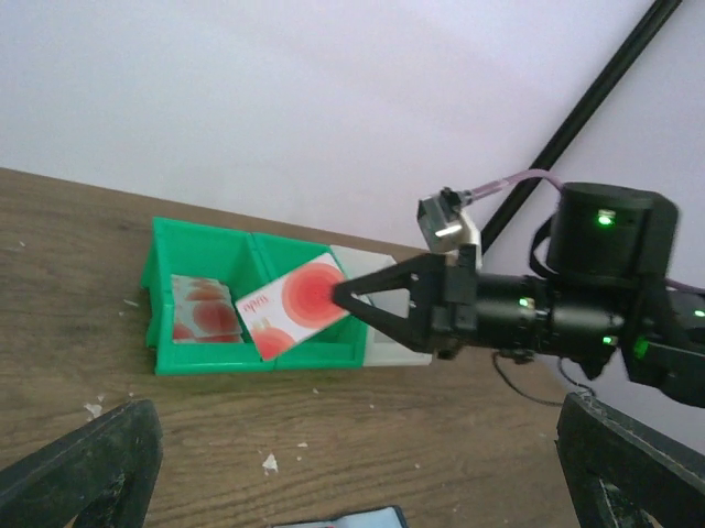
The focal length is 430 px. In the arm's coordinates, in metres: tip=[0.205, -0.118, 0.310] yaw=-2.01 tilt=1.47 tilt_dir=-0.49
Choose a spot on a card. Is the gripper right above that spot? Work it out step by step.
Card: pixel (294, 307)
Spot straight below the gripper: below the picture
Gap right in the picture ≈ 0.010 m
Gap up in the picture ≈ 0.204 m
Picture right, in the arm's axes = (cos(yaw), sin(yaw)) = (cos(-2.01), sin(-2.01)) = (-0.425, -0.905)
Picture up, in the arm's axes = (-sin(yaw), cos(yaw)) = (0.905, -0.425)
Move = gap right × picture right + gap up × picture up = 0.010 × (-0.425, -0.905) + 0.204 × (0.905, -0.425) = (0.180, -0.096) m
Goal = tip + move = (0.205, -0.118) + (0.180, -0.096) = (0.385, -0.214) m
Length of the move = √(0.180² + (-0.096)²) = 0.204 m
Lined up (within 0.02 m)? 0.204 ≥ 0.02, so no
